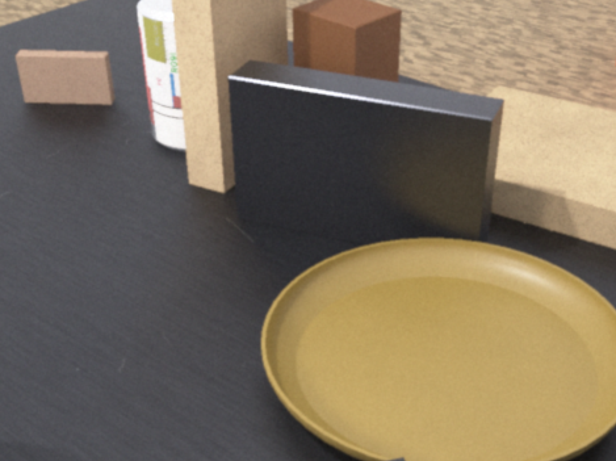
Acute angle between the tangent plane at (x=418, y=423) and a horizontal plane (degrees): 0
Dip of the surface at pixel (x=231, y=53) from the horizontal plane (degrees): 90
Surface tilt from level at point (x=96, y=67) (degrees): 90
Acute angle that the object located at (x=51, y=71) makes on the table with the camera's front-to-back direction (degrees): 85
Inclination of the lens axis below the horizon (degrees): 31
